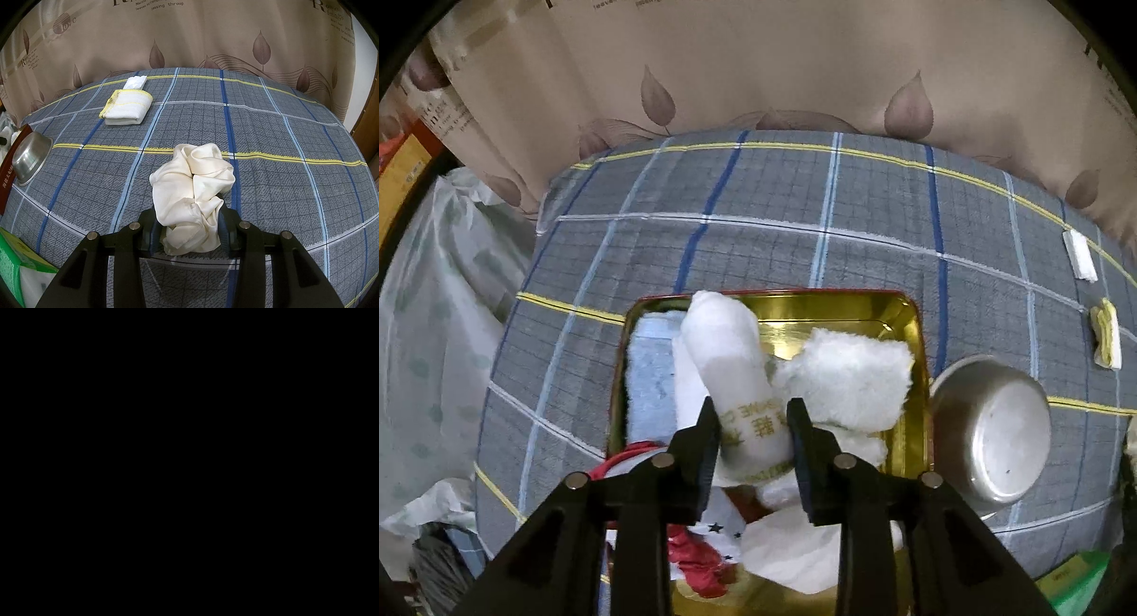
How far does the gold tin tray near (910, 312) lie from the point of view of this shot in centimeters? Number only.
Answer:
14.5
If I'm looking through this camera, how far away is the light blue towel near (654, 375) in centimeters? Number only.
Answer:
15.8
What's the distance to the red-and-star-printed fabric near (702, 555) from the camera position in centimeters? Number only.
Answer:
12.5
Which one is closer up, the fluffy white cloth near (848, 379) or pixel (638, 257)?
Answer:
fluffy white cloth near (848, 379)
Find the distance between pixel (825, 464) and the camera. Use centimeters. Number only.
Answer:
7.7
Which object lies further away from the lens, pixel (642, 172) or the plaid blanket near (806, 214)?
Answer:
pixel (642, 172)
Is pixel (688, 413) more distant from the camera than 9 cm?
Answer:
yes
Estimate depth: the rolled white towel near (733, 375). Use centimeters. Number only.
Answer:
12.7
